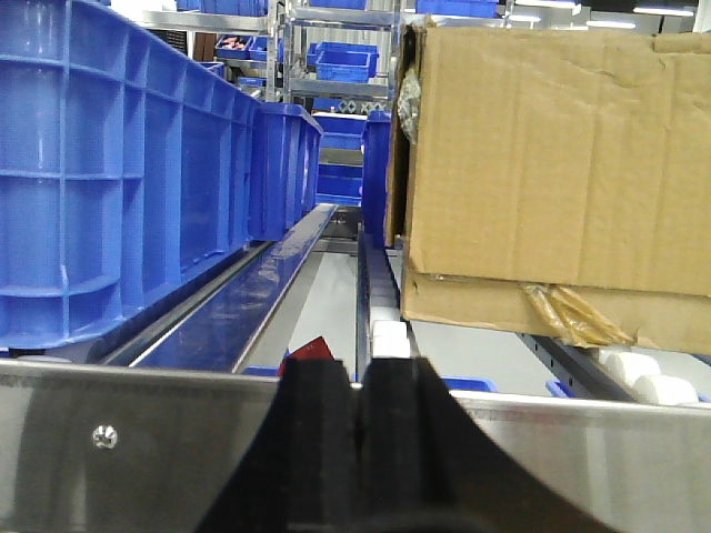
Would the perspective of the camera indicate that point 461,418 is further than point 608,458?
No

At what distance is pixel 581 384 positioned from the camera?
1.116ft

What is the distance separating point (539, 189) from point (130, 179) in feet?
0.790

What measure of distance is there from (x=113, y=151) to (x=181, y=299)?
0.144 metres

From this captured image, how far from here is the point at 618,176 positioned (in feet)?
1.107

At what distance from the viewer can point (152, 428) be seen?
0.199 m

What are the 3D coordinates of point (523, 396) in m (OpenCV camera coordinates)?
(0.062, 0.054, 0.205)

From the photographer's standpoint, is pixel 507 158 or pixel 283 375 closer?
pixel 283 375

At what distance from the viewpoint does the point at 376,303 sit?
0.412 m

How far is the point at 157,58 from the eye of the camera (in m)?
0.321

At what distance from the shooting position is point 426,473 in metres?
0.083

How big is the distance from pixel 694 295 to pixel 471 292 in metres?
0.133

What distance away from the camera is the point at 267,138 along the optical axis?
2.165 ft

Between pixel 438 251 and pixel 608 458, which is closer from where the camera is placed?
pixel 608 458

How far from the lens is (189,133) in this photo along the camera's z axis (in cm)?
39.9

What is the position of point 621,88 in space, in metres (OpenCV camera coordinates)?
(0.159, -0.097, 0.332)

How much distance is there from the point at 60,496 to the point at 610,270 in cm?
31.0
